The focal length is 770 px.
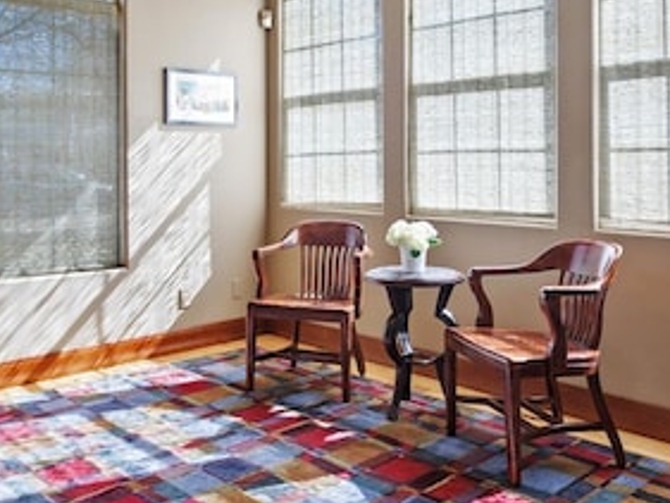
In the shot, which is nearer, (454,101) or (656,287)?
(656,287)

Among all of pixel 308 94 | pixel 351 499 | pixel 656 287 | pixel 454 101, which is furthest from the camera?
pixel 308 94

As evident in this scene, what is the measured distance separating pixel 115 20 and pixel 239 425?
8.26ft

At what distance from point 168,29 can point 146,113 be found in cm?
56

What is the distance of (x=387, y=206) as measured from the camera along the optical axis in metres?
4.63

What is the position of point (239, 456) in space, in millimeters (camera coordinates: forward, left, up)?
(3247, 399, -825)

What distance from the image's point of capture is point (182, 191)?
193 inches

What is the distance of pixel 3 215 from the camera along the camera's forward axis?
413 cm

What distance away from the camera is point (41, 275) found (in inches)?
169

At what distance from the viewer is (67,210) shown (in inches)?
173

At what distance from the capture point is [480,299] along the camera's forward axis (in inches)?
138

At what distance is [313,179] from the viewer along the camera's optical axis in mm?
5124

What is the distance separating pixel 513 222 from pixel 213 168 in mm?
2049

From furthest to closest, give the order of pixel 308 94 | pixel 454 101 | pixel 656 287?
pixel 308 94 → pixel 454 101 → pixel 656 287

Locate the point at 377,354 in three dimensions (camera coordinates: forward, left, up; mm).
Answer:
(4757, -246, -597)

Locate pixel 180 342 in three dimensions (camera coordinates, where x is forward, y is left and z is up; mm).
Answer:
(4971, 1001, -565)

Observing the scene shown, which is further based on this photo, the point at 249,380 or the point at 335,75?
the point at 335,75

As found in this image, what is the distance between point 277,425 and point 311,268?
1235 mm

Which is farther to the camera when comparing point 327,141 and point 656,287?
point 327,141

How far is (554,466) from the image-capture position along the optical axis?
10.5ft

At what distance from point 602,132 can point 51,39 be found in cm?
300

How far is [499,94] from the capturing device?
4053 mm

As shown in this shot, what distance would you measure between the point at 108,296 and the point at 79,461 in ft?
5.12
